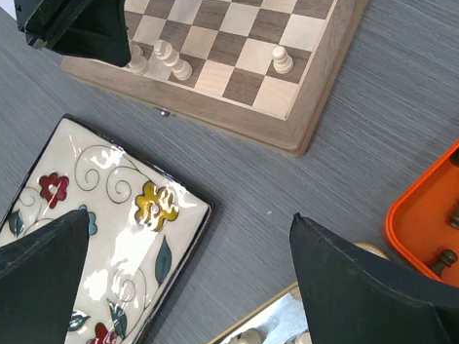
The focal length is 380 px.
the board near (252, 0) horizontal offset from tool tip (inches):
right by 2.1
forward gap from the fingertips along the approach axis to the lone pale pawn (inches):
7.4
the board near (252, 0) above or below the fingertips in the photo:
above
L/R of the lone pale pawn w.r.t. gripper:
right
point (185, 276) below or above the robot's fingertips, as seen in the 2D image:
below
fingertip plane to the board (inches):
10.5
